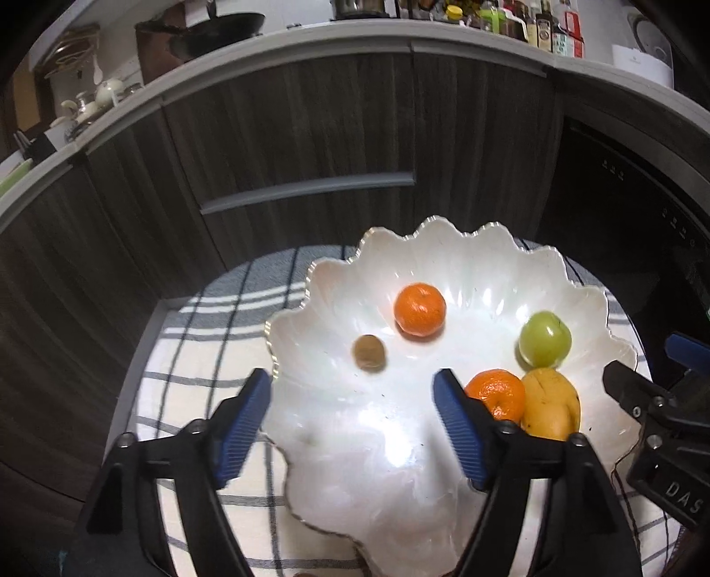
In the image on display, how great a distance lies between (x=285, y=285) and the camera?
31.2cm

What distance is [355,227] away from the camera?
73.5cm

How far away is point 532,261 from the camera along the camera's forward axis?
21.9cm

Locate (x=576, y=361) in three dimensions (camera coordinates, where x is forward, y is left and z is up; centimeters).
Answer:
(17.5, -19.7, -5.2)

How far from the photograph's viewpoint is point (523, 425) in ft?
0.505

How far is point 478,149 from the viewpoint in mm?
554

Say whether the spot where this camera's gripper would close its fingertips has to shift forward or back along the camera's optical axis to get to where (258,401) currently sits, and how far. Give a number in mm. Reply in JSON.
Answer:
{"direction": "back", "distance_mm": 34}

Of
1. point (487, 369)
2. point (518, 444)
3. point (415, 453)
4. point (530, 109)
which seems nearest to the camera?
point (518, 444)

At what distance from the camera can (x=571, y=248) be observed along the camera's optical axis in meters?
0.539

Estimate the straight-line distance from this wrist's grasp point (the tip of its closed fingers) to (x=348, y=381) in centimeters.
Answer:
8.6

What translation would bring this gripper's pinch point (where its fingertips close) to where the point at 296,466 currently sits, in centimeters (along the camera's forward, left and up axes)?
(0.0, 3.1, -5.8)

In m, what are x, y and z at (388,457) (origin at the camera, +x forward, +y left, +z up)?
(0.171, -0.026, -0.111)

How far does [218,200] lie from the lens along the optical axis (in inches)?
25.53

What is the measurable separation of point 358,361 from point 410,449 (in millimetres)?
82

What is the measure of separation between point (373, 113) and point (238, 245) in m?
0.531

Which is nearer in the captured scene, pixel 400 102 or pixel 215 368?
pixel 215 368

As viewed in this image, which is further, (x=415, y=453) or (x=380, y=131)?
(x=380, y=131)

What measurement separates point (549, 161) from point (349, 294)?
2.396ft

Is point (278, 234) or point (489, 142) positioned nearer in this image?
point (489, 142)

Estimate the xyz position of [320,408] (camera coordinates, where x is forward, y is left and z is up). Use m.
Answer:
(0.185, 0.023, -0.076)

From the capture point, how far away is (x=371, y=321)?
9.48 inches

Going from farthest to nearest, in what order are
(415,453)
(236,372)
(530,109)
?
1. (530,109)
2. (236,372)
3. (415,453)

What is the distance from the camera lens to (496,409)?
5.95 inches

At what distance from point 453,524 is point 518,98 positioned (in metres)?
0.788

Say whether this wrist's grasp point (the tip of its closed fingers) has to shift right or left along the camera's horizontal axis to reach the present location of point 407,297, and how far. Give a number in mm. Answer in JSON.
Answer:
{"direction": "right", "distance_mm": 46}

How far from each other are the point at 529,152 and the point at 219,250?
952mm

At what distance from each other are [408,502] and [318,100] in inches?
26.57
